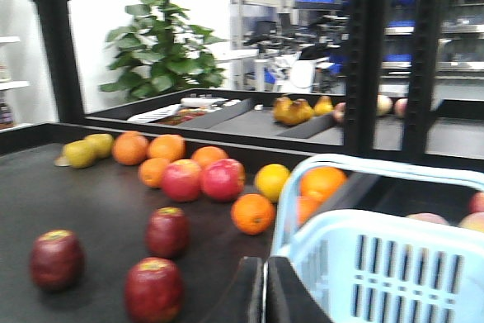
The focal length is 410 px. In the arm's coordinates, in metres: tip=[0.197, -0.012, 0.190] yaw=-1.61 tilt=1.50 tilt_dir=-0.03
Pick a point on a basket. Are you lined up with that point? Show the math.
Basket: at (424, 293)
Going straight down, the gripper lands: below the picture
Error right in the picture ≈ 0.179 m
Error up in the picture ≈ 0.256 m
Picture right, in the arm's axes = (cos(yaw), sin(yaw)) = (cos(-1.61), sin(-1.61)) = (-0.039, -0.999)
Picture up, in the arm's axes = (-sin(yaw), cos(yaw)) = (0.999, -0.039)
Move = error right × picture right + error up × picture up = 0.179 × (-0.039, -0.999) + 0.256 × (0.999, -0.039) = (0.249, -0.189) m
New position = tip + move = (0.197, -0.012) + (0.249, -0.189) = (0.446, -0.201) m
Length of the move = √(0.249² + (-0.189)²) = 0.313 m
Lined up (within 0.02 m)? 0.313 ≥ 0.02, so no
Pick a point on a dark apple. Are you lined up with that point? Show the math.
Dark apple: at (154, 291)
Going straight down, the gripper lands: below the picture
Error right in the picture ≈ -0.123 m
Error up in the picture ≈ 0.292 m
Picture right, in the arm's axes = (cos(yaw), sin(yaw)) = (cos(-1.61), sin(-1.61)) = (-0.039, -0.999)
Picture up, in the arm's axes = (-sin(yaw), cos(yaw)) = (0.999, -0.039)
Move = error right × picture right + error up × picture up = -0.123 × (-0.039, -0.999) + 0.292 × (0.999, -0.039) = (0.297, 0.111) m
New position = tip + move = (0.197, -0.012) + (0.297, 0.111) = (0.494, 0.099) m
Length of the move = √(0.297² + 0.111²) = 0.317 m
Lined up (within 0.02 m)? 0.317 ≥ 0.02, so no
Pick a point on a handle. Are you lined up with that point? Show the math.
Handle: at (482, 182)
Going straight down, the gripper lands: below the picture
Error right in the picture ≈ 0.155 m
Error up in the picture ≈ 0.163 m
Picture right, in the arm's axes = (cos(yaw), sin(yaw)) = (cos(-1.61), sin(-1.61)) = (-0.039, -0.999)
Picture up, in the arm's axes = (-sin(yaw), cos(yaw)) = (0.999, -0.039)
Move = error right × picture right + error up × picture up = 0.155 × (-0.039, -0.999) + 0.163 × (0.999, -0.039) = (0.157, -0.161) m
New position = tip + move = (0.197, -0.012) + (0.157, -0.161) = (0.354, -0.173) m
Length of the move = √(0.157² + (-0.161)²) = 0.225 m
Lined up (within 0.02 m)? 0.225 ≥ 0.02, so no
